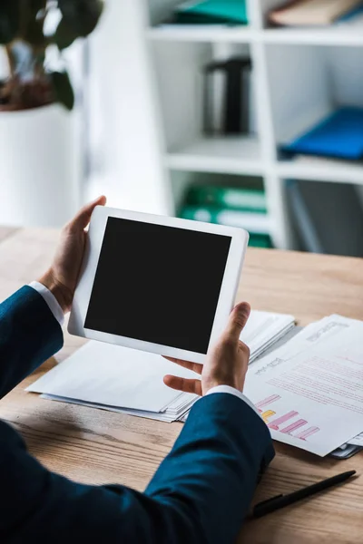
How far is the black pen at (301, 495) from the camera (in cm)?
96.1
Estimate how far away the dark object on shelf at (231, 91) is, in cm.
281.8
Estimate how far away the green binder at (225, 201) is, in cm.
280.5
